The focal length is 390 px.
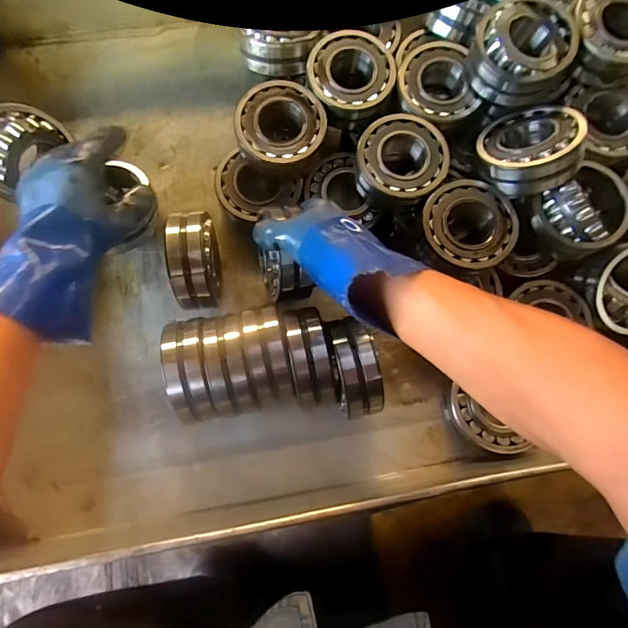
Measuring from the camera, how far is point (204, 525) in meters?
0.465

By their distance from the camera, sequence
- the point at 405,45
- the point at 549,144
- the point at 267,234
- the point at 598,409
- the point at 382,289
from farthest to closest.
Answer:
the point at 405,45
the point at 549,144
the point at 267,234
the point at 382,289
the point at 598,409

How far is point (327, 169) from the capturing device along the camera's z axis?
534 millimetres

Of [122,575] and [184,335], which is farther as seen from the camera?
[122,575]

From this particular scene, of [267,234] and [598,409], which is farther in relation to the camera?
[267,234]

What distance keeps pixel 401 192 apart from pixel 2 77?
24.55 inches

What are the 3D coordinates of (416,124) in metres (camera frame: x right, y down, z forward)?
(0.134, -0.248, 0.507)

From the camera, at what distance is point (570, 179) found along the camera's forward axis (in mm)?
466

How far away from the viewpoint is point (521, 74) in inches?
18.23

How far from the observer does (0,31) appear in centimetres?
57.0

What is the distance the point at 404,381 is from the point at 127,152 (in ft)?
1.683

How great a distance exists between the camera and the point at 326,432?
19.43 inches

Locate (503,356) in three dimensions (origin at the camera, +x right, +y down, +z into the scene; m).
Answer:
(0.128, 0.029, 0.263)

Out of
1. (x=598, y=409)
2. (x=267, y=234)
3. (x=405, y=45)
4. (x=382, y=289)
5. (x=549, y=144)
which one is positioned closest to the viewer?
(x=598, y=409)

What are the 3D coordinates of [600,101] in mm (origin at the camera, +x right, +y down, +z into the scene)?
(395, -294, 537)

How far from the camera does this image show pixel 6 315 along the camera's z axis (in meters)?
0.310

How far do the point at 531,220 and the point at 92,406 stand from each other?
2.010 ft

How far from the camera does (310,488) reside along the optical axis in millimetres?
485

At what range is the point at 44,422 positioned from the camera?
1.582 ft

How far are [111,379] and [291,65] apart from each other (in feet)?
1.624

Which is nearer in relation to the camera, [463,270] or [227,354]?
[227,354]

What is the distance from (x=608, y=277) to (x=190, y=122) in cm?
61.4
